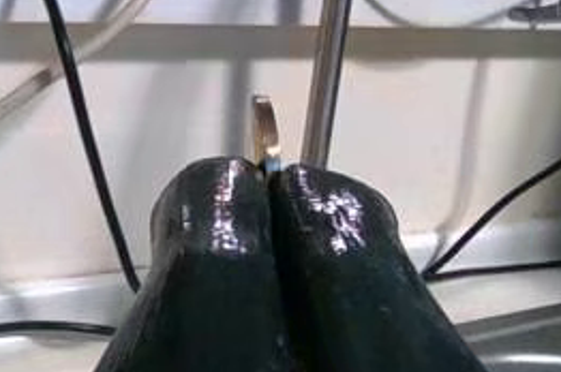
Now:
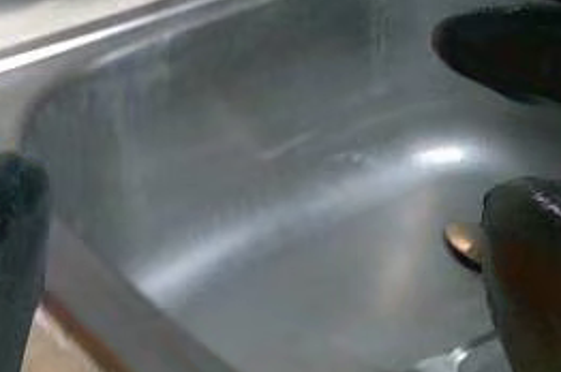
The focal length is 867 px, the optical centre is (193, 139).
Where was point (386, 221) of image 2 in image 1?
out of view
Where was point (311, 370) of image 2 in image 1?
out of view
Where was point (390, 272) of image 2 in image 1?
out of view
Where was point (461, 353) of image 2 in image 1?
out of view
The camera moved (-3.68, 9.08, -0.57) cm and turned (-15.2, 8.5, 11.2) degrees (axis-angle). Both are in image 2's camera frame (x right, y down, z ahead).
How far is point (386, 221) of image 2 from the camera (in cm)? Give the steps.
Same point in image 1: out of view, so can't triangulate
Depth ≈ 64.6 cm
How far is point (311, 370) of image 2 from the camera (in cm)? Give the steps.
Same point in image 1: out of view, so can't triangulate
Depth ≈ 52.1 cm
